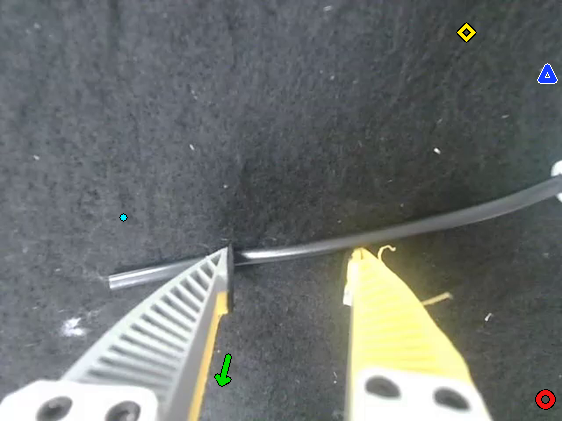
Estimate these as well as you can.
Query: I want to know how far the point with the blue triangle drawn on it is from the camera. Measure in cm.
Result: Around 10.3 cm.
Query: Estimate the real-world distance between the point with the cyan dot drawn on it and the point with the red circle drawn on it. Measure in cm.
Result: Around 15.8 cm.
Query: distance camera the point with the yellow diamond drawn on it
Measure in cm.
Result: Around 9.9 cm.
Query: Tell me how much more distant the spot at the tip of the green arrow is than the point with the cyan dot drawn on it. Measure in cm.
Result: Around 2.3 cm.
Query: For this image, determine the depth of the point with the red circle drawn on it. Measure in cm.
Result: Around 14.2 cm.
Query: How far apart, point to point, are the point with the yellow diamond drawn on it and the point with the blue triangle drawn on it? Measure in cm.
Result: Around 2.5 cm.
